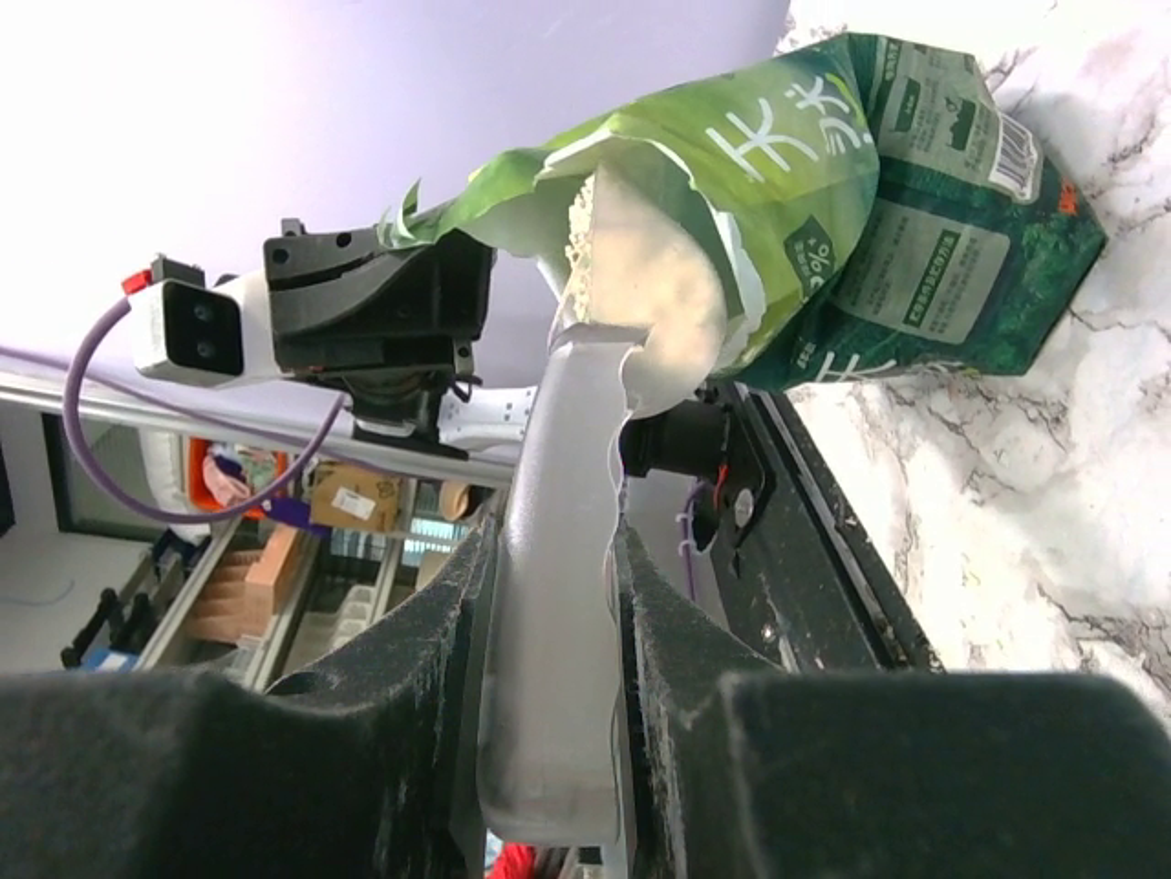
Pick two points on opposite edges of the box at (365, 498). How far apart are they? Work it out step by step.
Actual size ≈ 30.1 cm
Edge pixels: (311, 491), (397, 503)
Size in the image = sqrt((397 - 311)^2 + (503 - 491)^2) = 87 px
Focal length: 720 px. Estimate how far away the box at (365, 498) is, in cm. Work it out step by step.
Depth = focal length * actual size / size in the image = 720 * 30.1 / 87 = 249.1 cm
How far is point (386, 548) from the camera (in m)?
2.982
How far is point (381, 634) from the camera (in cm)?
9.0
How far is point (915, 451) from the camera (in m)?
0.356
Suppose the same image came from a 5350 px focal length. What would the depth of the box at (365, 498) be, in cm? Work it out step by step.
Depth = focal length * actual size / size in the image = 5350 * 30.1 / 87 = 1851.0 cm
